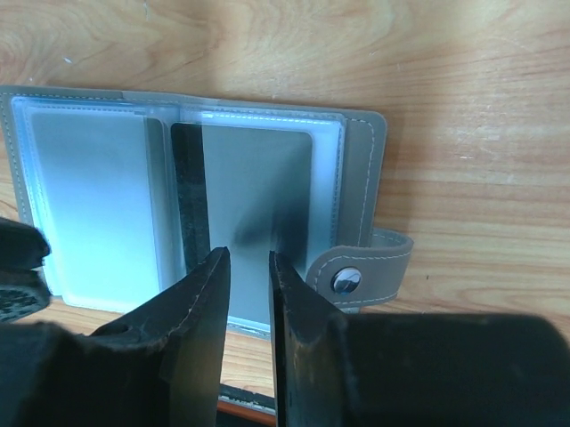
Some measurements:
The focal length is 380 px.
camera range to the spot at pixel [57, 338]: 3.6 cm
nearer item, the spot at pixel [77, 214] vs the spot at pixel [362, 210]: the spot at pixel [362, 210]
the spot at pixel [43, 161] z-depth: 15.3 cm
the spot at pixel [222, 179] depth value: 14.4 cm
